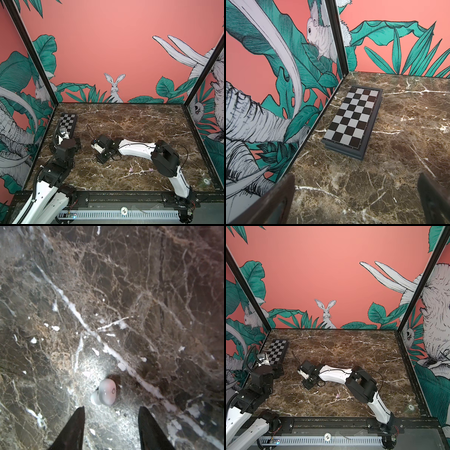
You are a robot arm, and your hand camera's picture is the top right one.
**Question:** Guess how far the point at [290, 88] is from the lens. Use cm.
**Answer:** about 40.1 centimeters

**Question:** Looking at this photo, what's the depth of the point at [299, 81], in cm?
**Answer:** about 42.8 centimeters

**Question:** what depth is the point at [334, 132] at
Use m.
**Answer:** about 0.382 meters

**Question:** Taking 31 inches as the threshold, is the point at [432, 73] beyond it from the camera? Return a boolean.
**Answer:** false

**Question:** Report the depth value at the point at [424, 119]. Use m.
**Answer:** about 0.370 meters

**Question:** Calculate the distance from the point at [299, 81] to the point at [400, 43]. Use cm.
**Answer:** about 41.8 centimeters

